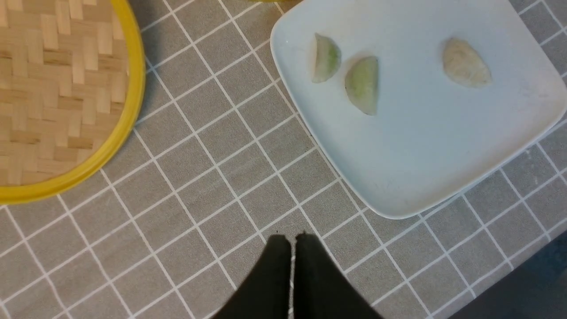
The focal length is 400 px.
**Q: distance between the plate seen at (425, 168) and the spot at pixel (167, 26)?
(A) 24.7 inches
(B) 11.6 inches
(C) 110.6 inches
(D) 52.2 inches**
B

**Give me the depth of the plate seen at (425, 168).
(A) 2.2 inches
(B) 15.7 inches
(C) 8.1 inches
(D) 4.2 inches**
B

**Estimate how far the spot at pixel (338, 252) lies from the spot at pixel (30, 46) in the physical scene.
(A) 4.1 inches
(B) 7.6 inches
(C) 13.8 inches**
C

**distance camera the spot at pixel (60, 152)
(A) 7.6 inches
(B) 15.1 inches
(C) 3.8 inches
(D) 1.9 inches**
B

